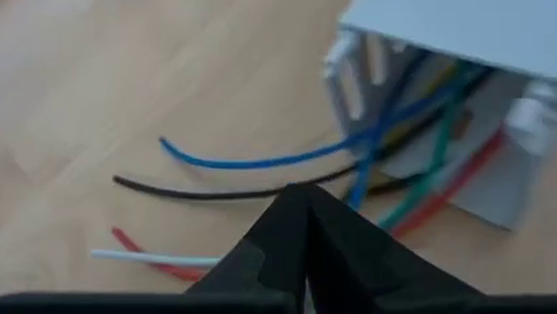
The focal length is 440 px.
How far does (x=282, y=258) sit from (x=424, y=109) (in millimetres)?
89

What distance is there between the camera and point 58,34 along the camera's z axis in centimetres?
23.5

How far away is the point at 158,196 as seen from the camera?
0.157 m

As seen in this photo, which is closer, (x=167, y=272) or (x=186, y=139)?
(x=167, y=272)

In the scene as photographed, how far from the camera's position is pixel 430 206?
0.126 m

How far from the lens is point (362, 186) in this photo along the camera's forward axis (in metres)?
0.133

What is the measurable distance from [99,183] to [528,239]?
14.5 cm

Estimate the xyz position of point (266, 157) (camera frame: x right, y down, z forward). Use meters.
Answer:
(-0.004, 0.000, 0.152)

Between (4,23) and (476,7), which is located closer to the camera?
(476,7)

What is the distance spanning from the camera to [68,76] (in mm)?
212

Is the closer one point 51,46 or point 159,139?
point 159,139

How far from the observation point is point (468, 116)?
0.448 ft

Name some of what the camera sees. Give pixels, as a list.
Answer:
- black wire (216, 196)

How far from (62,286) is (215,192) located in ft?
0.201

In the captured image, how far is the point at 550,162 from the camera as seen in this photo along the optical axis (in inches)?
4.81

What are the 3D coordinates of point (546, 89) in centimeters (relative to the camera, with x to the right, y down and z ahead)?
(5.6, -1.4, 9.1)

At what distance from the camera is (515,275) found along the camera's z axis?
0.111m

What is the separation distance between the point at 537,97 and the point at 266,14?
0.414ft
